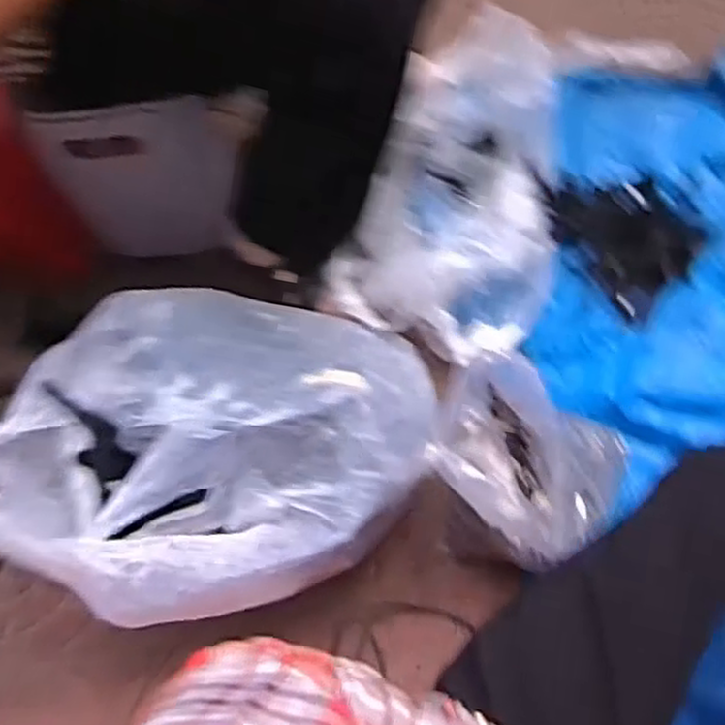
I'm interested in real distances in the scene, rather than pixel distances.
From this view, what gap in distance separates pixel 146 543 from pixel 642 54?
93.2cm

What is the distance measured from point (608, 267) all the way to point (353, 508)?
1.629 feet

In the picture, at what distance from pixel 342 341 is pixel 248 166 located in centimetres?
25.6

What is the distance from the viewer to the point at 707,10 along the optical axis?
1.153 m

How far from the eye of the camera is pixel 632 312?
3.130ft

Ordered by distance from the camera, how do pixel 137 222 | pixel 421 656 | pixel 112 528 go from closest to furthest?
pixel 112 528 → pixel 421 656 → pixel 137 222

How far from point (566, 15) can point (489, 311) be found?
556 mm

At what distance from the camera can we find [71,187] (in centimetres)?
102.2

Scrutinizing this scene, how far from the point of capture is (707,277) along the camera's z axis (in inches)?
37.43

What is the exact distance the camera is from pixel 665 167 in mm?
1010

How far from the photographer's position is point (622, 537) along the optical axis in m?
0.544

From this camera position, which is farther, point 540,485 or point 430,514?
point 430,514

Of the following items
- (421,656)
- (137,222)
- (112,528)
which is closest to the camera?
(112,528)

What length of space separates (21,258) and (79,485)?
1.321 feet

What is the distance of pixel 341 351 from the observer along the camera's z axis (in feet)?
2.930

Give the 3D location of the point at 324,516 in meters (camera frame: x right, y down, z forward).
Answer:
(-0.027, 0.148, 0.758)

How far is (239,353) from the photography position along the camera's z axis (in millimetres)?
830

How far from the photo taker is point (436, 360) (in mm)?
951

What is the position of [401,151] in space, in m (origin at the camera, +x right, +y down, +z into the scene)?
(0.059, -0.262, 0.946)

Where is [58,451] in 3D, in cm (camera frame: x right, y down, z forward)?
(-29.4, 9.0, 87.6)

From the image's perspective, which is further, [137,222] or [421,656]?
[137,222]

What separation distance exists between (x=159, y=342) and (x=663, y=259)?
2.068 ft
